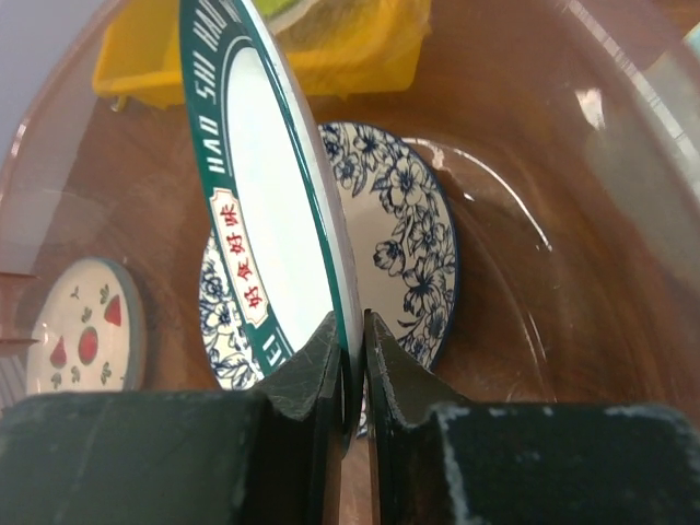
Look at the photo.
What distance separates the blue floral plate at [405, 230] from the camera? around 10.4 inches
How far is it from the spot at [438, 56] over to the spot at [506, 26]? around 1.8 inches
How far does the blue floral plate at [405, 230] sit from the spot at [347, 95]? around 4.6 inches
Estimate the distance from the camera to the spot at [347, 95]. around 12.3 inches
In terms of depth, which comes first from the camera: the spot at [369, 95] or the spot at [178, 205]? the spot at [369, 95]
